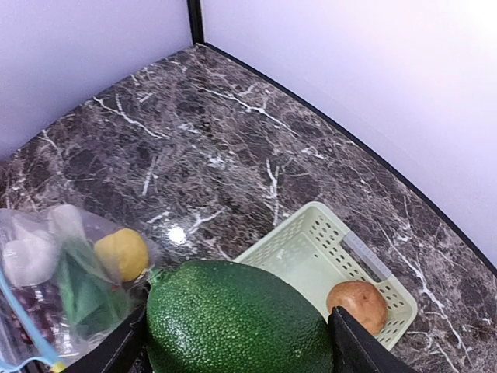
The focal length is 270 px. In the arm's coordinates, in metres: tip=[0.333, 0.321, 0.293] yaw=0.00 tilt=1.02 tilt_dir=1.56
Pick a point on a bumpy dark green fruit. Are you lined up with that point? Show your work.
Bumpy dark green fruit: at (241, 311)
Spot straight below the gripper: (242, 322)
Error right in the image ≈ 0.000 m
Error up in the image ≈ 0.002 m
Image right, in the arm's axes = (cos(yaw), sin(yaw)) = (cos(0.00), sin(0.00)) = (1.000, 0.000)
Image up, in the arm's axes = (-sin(yaw), cos(yaw)) = (0.000, 1.000)
Move = error right × image right + error up × image up = 0.000 × (1.000, 0.000) + 0.002 × (0.000, 1.000) = (0.000, 0.002) m
New position = tip + move = (0.333, 0.321) + (0.000, 0.002) = (0.333, 0.323) m
Distance to move = √(0.000² + 0.002²) = 0.002 m
Lined up (within 0.02 m)? 0.002 < 0.02, so yes
